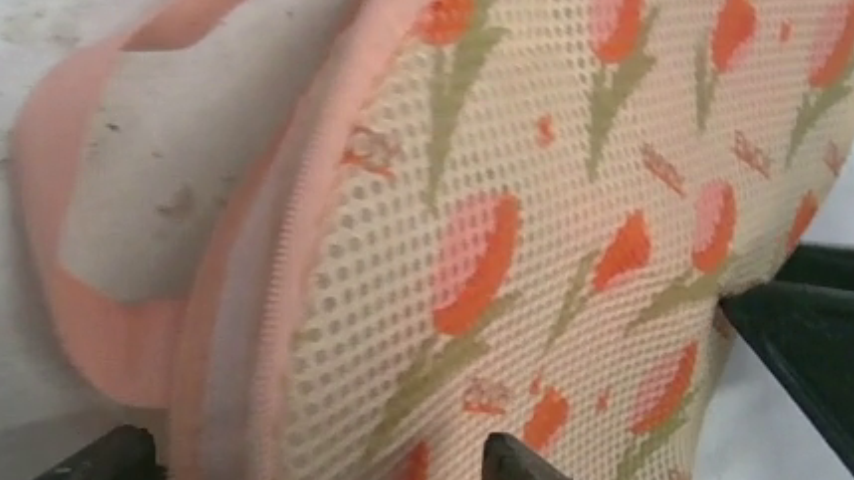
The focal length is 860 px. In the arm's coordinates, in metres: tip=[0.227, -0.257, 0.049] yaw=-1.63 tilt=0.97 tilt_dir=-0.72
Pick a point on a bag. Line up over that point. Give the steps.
Bag: at (552, 164)
Spot straight below the gripper: (316, 447)
Gap right in the picture ≈ 0.056 m
Gap up in the picture ≈ 0.049 m
Picture right, in the arm's axes = (cos(yaw), sin(yaw)) = (cos(-1.63), sin(-1.63)) = (-0.059, -0.998)
Picture up, in the arm's axes = (-sin(yaw), cos(yaw)) = (0.998, -0.059)
Move = gap right · picture right + gap up · picture up = 0.056 · (-0.059, -0.998) + 0.049 · (0.998, -0.059) = (0.046, -0.059) m
New position = tip + move = (0.227, -0.257) + (0.046, -0.059) = (0.273, -0.316) m
Length of the move = √(0.046² + (-0.059)²) = 0.075 m
Lined up to begin with (within 0.02 m)? 0.075 ≥ 0.02, so no
